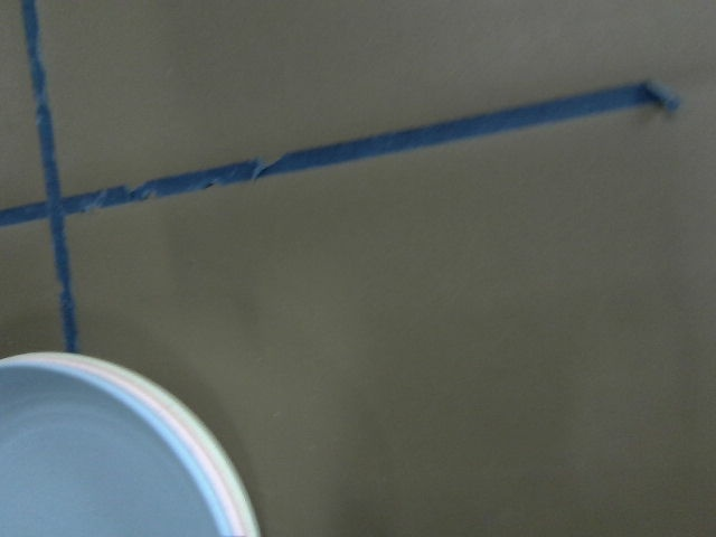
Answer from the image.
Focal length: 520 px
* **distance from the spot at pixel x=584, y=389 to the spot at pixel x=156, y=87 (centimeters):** 29
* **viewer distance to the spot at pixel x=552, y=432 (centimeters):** 26
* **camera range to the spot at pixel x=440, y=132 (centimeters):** 27
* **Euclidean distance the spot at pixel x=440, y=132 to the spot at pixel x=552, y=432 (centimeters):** 16
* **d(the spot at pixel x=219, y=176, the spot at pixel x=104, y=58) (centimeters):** 10
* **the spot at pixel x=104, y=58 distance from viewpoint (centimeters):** 30
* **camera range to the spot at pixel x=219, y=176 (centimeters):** 29
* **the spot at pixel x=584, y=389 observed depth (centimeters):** 26
